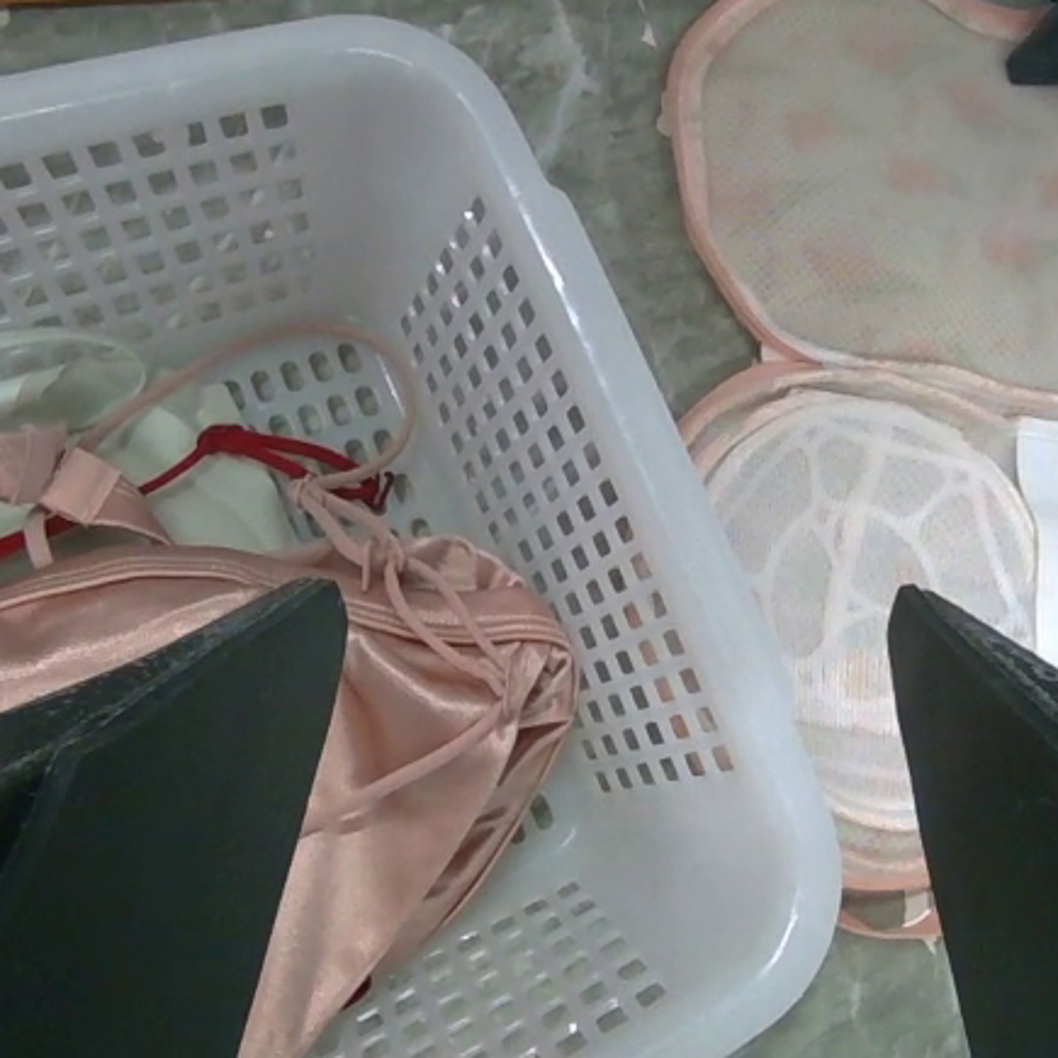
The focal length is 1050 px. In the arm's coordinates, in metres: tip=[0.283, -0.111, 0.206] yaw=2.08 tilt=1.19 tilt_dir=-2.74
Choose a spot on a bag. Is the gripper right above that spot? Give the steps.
Bag: pixel (456, 704)
Where the gripper would land: (505, 687)
Gap right in the picture ~ -0.012 m
Gap up in the picture ~ -0.003 m
Picture right, in the arm's axes = (cos(yaw), sin(yaw)) = (cos(2.08), sin(2.08)) = (-0.487, 0.873)
Picture up, in the arm's axes = (-sin(yaw), cos(yaw)) = (-0.873, -0.487)
Move = gap right * picture right + gap up * picture up = -0.012 * (-0.487, 0.873) + (-0.003) * (-0.873, -0.487) = (0.008, -0.009) m
New position = tip + move = (0.283, -0.111) + (0.008, -0.009) = (0.291, -0.120) m
Length of the move = sqrt(0.008**2 + (-0.009)**2) = 0.012 m
Lined up (within 0.02 m)? 0.012 < 0.02, so yes
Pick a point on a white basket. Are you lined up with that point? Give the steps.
White basket: pixel (154, 195)
Where the gripper would land: (505, 687)
Gap right in the picture ~ -0.099 m
Gap up in the picture ~ 0.123 m
Picture right, in the arm's axes = (cos(yaw), sin(yaw)) = (cos(2.08), sin(2.08)) = (-0.487, 0.873)
Picture up, in the arm's axes = (-sin(yaw), cos(yaw)) = (-0.873, -0.487)
Move = gap right * picture right + gap up * picture up = -0.099 * (-0.487, 0.873) + 0.123 * (-0.873, -0.487) = (-0.059, -0.146) m
New position = tip + move = (0.283, -0.111) + (-0.059, -0.146) = (0.224, -0.257) m
Length of the move = sqrt((-0.059)**2 + (-0.146)**2) = 0.157 m
Lined up (within 0.02 m)? 0.157 >= 0.02, so no
